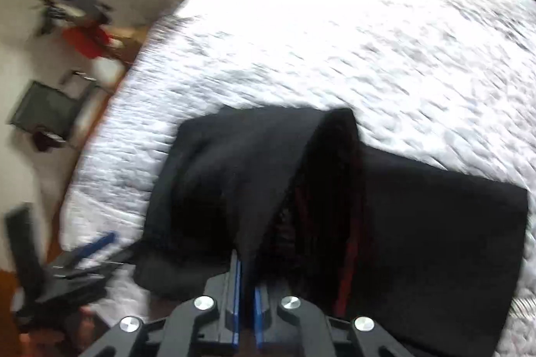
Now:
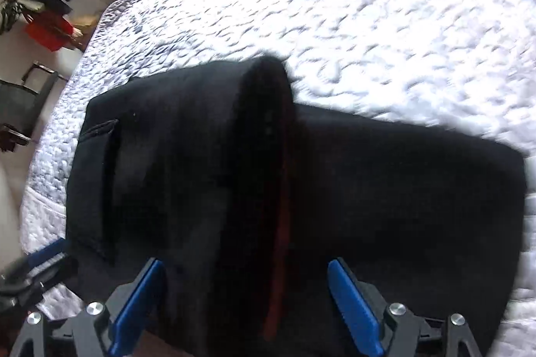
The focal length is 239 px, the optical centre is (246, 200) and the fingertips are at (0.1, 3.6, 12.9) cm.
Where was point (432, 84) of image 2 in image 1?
[464, 132]
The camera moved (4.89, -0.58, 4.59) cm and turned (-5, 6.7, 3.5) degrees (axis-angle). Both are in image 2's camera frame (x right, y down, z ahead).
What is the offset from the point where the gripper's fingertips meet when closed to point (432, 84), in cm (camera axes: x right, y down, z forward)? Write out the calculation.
In image 1: (464, 132)
Lens distortion: too large to triangulate
Estimated depth ≈ 11.9 cm
Right of the camera ≈ 13.7 cm
Down from the camera ≈ -8.5 cm
Offset = (right, down, depth) − fingertips = (13.7, -8.5, 11.9) − (0.1, 3.6, 12.9) = (13.6, -12.1, -1.0) cm
Between the fingers? no
